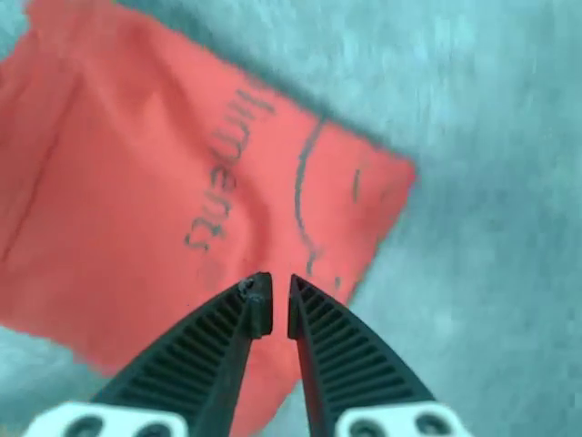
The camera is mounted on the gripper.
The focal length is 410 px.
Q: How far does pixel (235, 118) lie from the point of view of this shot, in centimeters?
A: That's 18.3 centimeters.
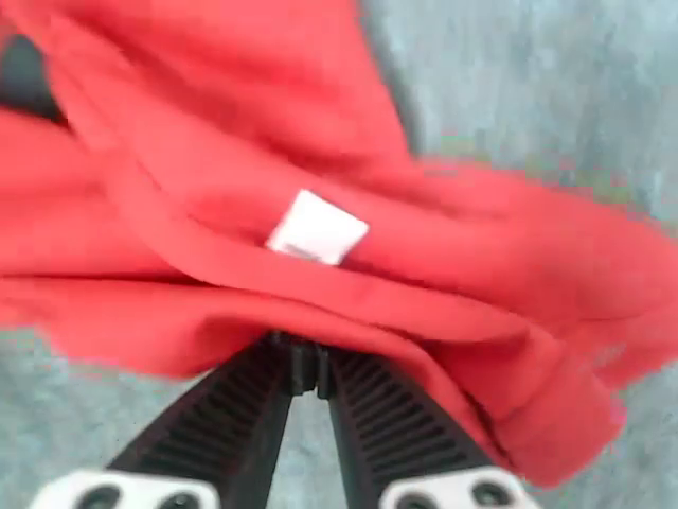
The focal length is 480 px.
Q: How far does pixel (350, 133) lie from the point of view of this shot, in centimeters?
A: That's 12.7 centimeters.
